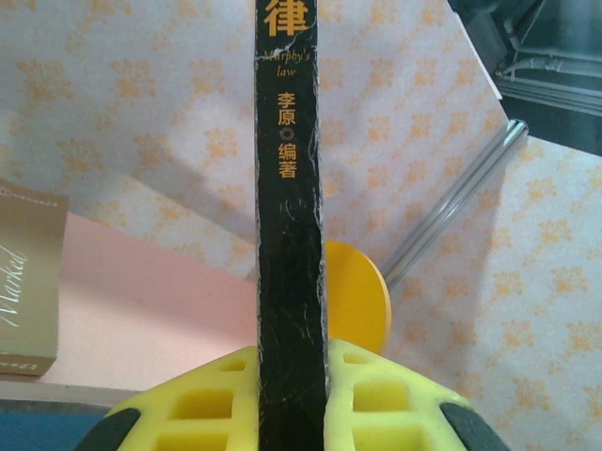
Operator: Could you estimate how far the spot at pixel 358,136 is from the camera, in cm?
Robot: Roughly 64.5cm.
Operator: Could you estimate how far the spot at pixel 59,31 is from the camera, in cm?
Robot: Roughly 41.1cm.
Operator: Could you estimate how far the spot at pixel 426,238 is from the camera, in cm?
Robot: Roughly 79.7cm.
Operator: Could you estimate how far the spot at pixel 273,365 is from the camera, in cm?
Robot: Roughly 6.5cm.
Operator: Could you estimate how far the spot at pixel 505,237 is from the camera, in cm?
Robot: Roughly 71.3cm.
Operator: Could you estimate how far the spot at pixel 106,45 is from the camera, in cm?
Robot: Roughly 43.5cm.
